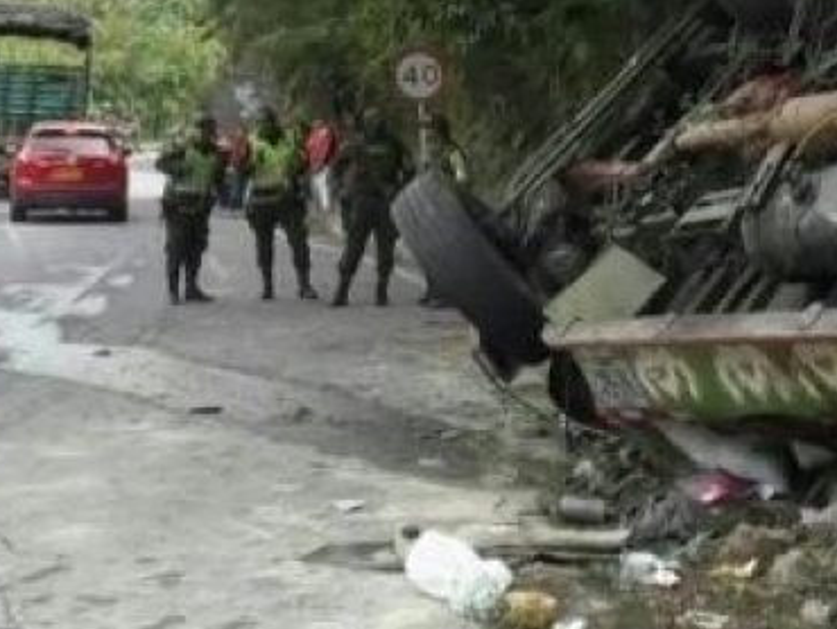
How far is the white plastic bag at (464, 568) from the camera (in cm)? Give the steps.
Opposite edges: (405, 544), (502, 599)
True span ≈ 35.9 cm
Span in the image = √((502 − 405)² + (599 − 544)²) = 112 px
Focal length ≈ 2010 px
Depth = focal length × true span / span in the image = 2010 × 35.9 / 112 = 644.3 cm
